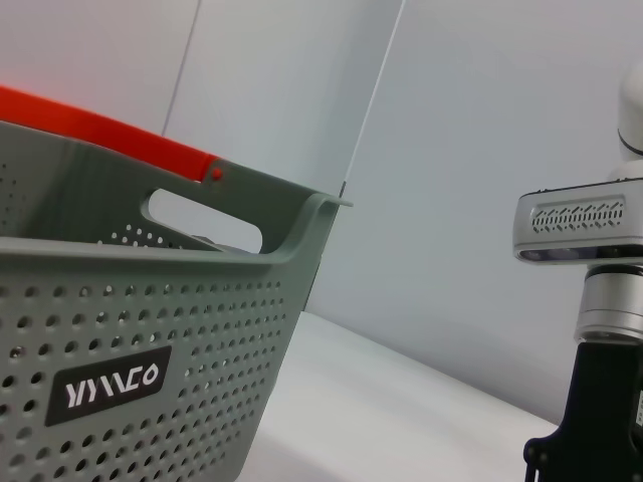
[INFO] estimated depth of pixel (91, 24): 46.8 cm
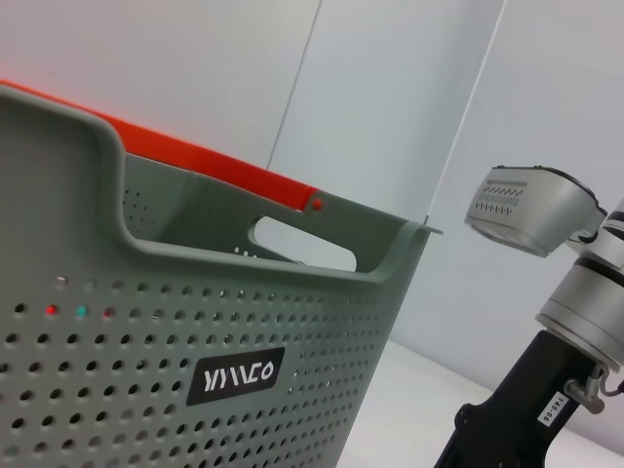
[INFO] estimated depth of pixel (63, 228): 18.6 cm
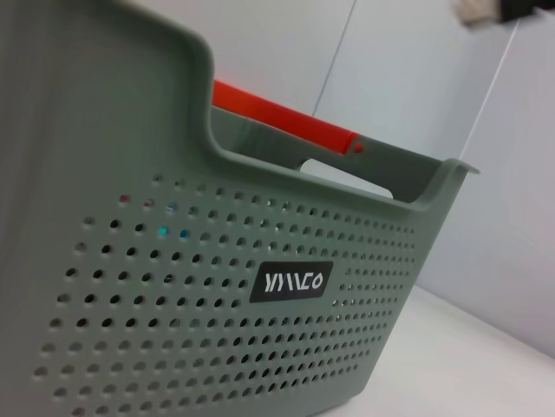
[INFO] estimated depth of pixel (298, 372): 31.0 cm
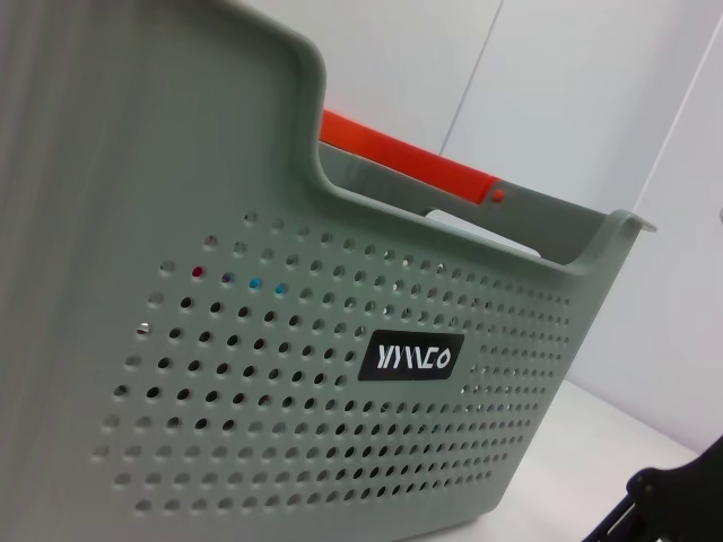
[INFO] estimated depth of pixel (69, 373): 19.6 cm
